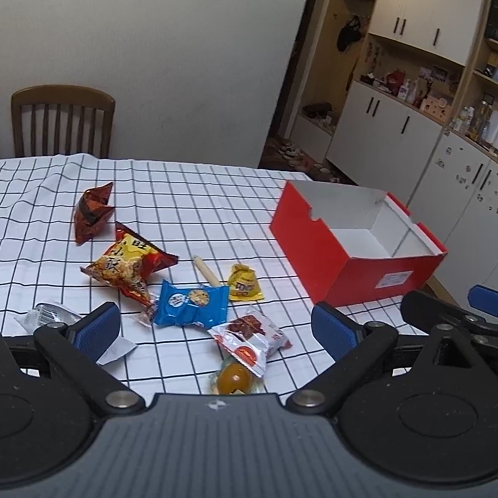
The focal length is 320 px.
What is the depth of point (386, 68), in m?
2.28
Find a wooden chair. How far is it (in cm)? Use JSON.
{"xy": [63, 121], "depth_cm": 113.5}
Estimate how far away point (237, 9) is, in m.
1.09
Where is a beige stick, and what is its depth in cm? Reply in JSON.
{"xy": [206, 271], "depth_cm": 46.3}
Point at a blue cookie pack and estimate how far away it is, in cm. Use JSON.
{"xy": [192, 303], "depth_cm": 37.4}
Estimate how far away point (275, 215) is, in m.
0.58
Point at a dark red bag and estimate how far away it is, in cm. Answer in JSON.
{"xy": [93, 212], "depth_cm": 45.1}
